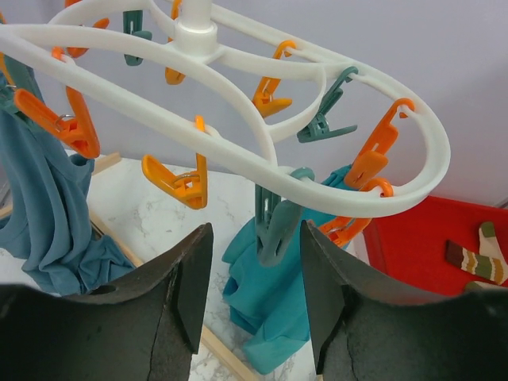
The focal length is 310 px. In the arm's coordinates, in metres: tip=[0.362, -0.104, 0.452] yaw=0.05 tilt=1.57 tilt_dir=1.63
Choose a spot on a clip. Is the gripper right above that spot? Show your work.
Clip: pixel (278, 218)
Going straight down, the gripper lands at: (186, 380)
Error right in the image: about 0.010 m
Error up in the image: about 0.005 m
Image right, in the arm's axes = (cos(yaw), sin(yaw)) = (cos(0.05), sin(0.05)) = (0.999, 0.050)
Image up, in the arm's axes = (-sin(yaw), cos(yaw)) = (-0.050, 0.999)
Move = error right * image right + error up * image up = 0.010 * (0.999, 0.050) + 0.005 * (-0.050, 0.999) = (0.010, 0.005) m
Target = tip + move = (0.362, -0.104) + (0.010, 0.005) = (0.372, -0.099) m
Distance to move = sqrt(0.010^2 + 0.005^2) = 0.011 m
Lined up (within 0.02 m)? 0.011 < 0.02, so yes
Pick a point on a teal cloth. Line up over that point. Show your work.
Teal cloth: pixel (265, 297)
Going straight down, the gripper lands at: (186, 380)
Error right in the image: about 0.069 m
Error up in the image: about 0.059 m
Image right, in the arm's axes = (cos(yaw), sin(yaw)) = (cos(0.05), sin(0.05)) = (0.999, 0.050)
Image up, in the arm's axes = (-sin(yaw), cos(yaw)) = (-0.050, 0.999)
Move = error right * image right + error up * image up = 0.069 * (0.999, 0.050) + 0.059 * (-0.050, 0.999) = (0.066, 0.062) m
Target = tip + move = (0.362, -0.104) + (0.066, 0.062) = (0.428, -0.042) m
Distance to move = sqrt(0.066^2 + 0.062^2) = 0.091 m
Lined up to begin with (within 0.02 m)? 0.091 >= 0.02, so no
